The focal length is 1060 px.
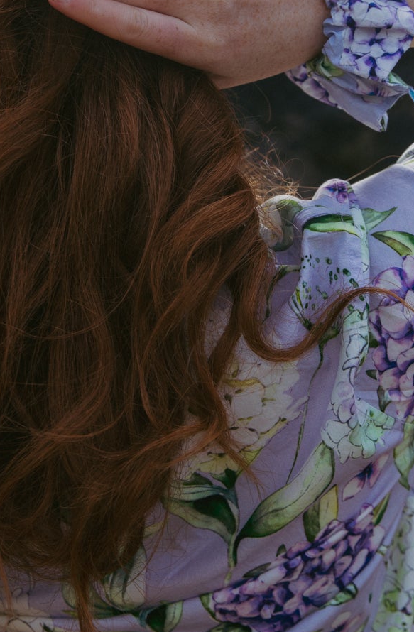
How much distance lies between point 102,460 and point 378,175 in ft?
1.00

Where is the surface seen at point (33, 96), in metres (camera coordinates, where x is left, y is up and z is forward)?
(0.13, 0.16, 0.75)

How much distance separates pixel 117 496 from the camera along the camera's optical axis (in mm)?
815

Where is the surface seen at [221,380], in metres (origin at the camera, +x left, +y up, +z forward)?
(-0.01, -0.05, 0.82)

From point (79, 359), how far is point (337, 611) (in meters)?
0.34

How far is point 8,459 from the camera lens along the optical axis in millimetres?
837

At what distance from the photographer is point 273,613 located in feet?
3.05

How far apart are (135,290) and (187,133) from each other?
0.40ft

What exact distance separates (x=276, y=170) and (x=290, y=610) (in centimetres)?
37

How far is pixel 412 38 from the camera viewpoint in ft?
2.86

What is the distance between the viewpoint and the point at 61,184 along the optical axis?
0.77 metres

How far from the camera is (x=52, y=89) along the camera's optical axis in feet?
2.47

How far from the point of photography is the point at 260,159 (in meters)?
0.93

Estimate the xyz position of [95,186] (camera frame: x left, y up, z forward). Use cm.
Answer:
(8, 9, 76)

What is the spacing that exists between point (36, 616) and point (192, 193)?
1.31ft

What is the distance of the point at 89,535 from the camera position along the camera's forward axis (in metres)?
0.83

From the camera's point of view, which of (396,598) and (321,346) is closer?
(321,346)

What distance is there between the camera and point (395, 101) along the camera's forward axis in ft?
2.75

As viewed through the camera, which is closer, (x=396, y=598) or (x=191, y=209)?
(x=191, y=209)

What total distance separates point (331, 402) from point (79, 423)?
0.20 metres
